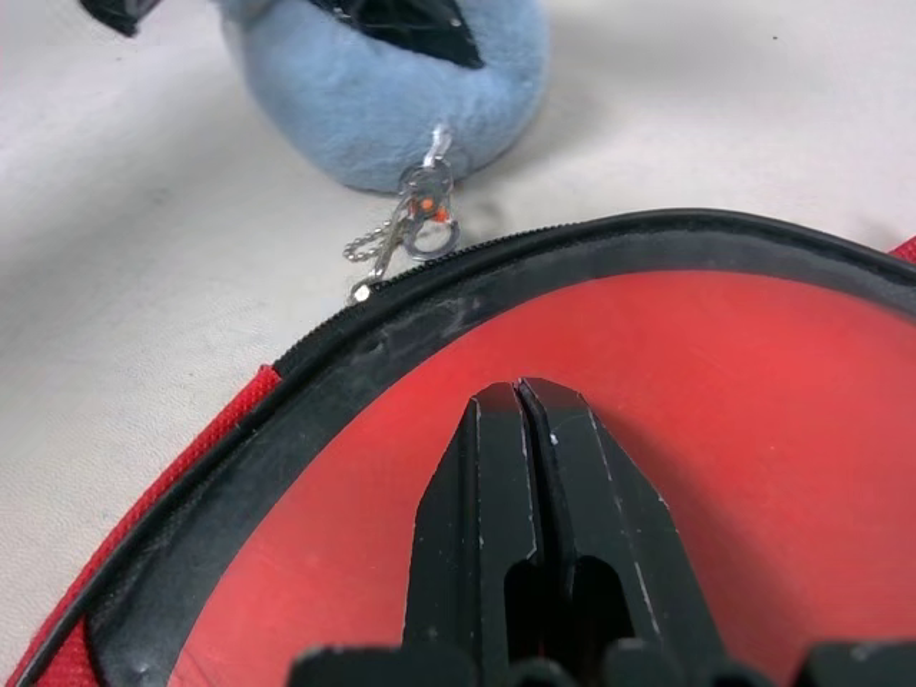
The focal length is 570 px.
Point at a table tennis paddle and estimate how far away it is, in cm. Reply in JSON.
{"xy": [686, 417], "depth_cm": 10.4}
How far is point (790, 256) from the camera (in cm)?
12.4
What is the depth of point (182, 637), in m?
0.088
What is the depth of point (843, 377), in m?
0.106
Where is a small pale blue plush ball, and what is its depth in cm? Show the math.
Pixel: (387, 86)
Opposite edges: (255, 97), (540, 97)
Size in the image = 540 - 255 = 285 px
Actual size ~ 7.8 cm
Depth = focal length * actual size / size in the image = 570 * 7.8 / 285 = 15.6 cm
